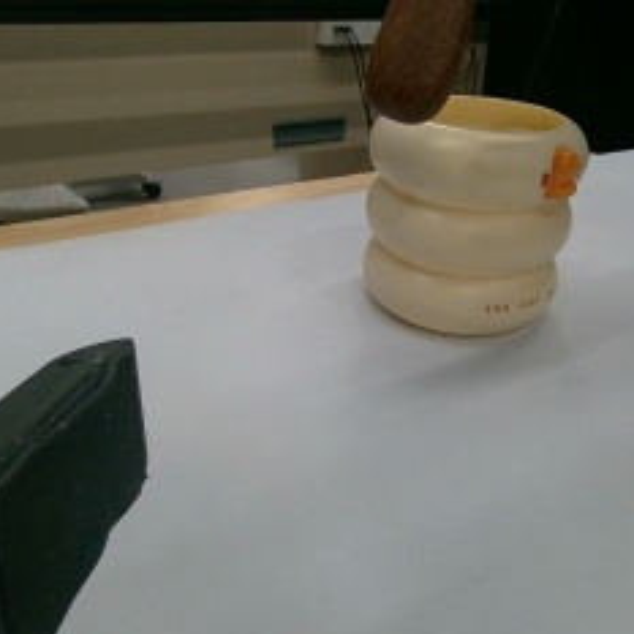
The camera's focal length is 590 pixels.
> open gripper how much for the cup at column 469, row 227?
9.4 cm
